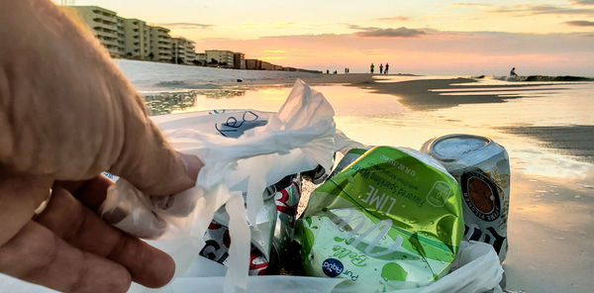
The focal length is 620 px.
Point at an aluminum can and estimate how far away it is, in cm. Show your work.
Location: (478, 184)
Edges: (458, 135), (504, 259)
Span in the image = √((504 - 458)² + (259 - 135)²) = 132 px
Actual span ≈ 10.5 cm
Distance from the camera = focal length · actual span / span in the image = 620 · 10.5 / 132 = 49.3 cm
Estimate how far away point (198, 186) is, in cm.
32.5
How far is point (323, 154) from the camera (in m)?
0.386
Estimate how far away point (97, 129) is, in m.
0.259
